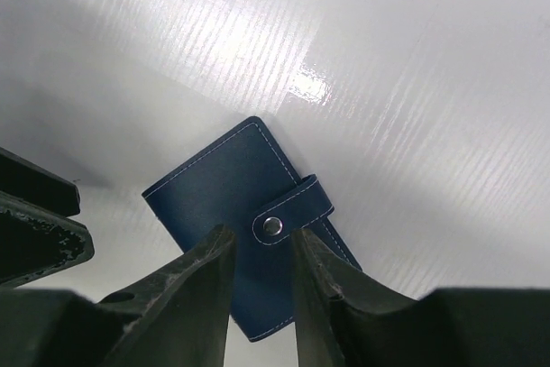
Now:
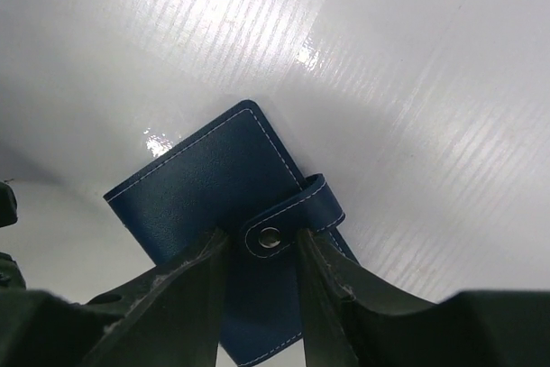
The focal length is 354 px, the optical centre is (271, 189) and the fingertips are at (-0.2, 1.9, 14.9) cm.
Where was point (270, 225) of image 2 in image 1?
[273, 215]
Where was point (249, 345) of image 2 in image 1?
[257, 320]
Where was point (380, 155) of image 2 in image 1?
[363, 158]
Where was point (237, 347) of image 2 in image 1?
[247, 321]
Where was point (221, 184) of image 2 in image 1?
[233, 183]
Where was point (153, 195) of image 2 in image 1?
[180, 192]
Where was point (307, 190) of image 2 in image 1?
[302, 185]
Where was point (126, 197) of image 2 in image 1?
[159, 194]
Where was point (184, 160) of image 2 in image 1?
[204, 164]
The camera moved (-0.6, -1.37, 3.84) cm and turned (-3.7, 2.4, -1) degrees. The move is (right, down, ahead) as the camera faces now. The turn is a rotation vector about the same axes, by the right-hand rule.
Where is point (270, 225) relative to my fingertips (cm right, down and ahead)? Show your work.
In image 1: (273, 215)
Lens distortion: small
Corrected for the turn = (273, 215) rotated by (3.7, -2.4, 1) degrees = (258, 192)
Parallax in y = 192 - 225 = -33 px
Pixels from centre = 192 - 189 = 3 px
Depth = (focal length * move down - pixels from centre * move ahead) / parallax = (354 * (-1.37) - 3 * 3.84) / (-33) = (-484.98 - 11.52) / (-33) = -496.5 / (-33) = 15.0 cm
Right of the camera = (x - centre x) * depth / focal length = (270 - 271) * 15.0 / 354 = 0.0 cm
Down from the camera = (y - centre y) * depth / focal length = (225 - 189) * 15.0 / 354 = 1.5 cm
From the fingertips = (right, down, depth) - fingertips = (0.0, 1.5, 15.0) - (-0.2, 1.9, 14.9) = (0.2, -0.4, 0.1) cm
Between the fingers? yes
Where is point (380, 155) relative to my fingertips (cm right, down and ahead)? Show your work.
In image 1: (363, 158)
Lens distortion: small
Corrected for the turn = (363, 158) rotated by (3.7, -2.4, 1) degrees = (349, 137)
Parallax in x = 349 - 380 = -31 px
Pixels from centre = 349 - 271 = 78 px
Depth = (focal length * move right - pixels from centre * move ahead) / parallax = (354 * (-0.6) - 78 * 3.84) / (-31) = (-212.4 - 299.52) / (-31) = -511.92 / (-31) = 16.5 cm
Right of the camera = (x - centre x) * depth / focal length = (380 - 271) * 16.5 / 354 = 5.1 cm
Down from the camera = (y - centre y) * depth / focal length = (155 - 189) * 16.5 / 354 = -1.6 cm
From the fingertips = (right, down, depth) - fingertips = (5.1, -1.6, 16.5) - (-0.2, 1.9, 14.9) = (5.3, -3.5, 1.6) cm
Between the fingers? no
